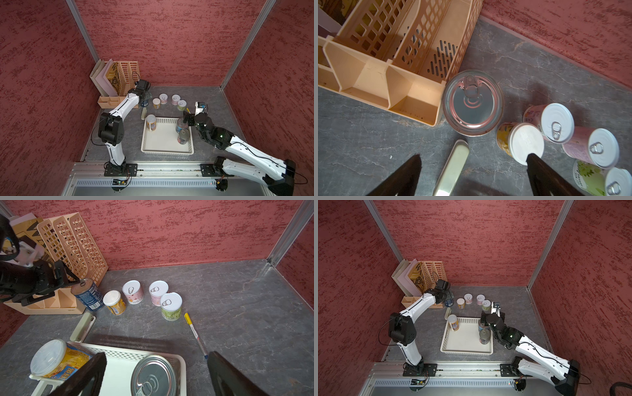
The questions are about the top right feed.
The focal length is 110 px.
Operator: What distance is the blue can located at (x=472, y=101) from the camera at?
Robot: about 15.3cm
Operator: At what distance from the camera does the yellow can located at (x=521, y=139) appear?
Robot: about 19.0cm
Operator: Which of these is closer to the viewer: the spot at pixel (x=466, y=128) or the spot at pixel (x=521, y=42)?
Robot: the spot at pixel (x=466, y=128)
Operator: What's the range from the camera to the spot at pixel (x=585, y=106)?
Robot: about 31.2cm
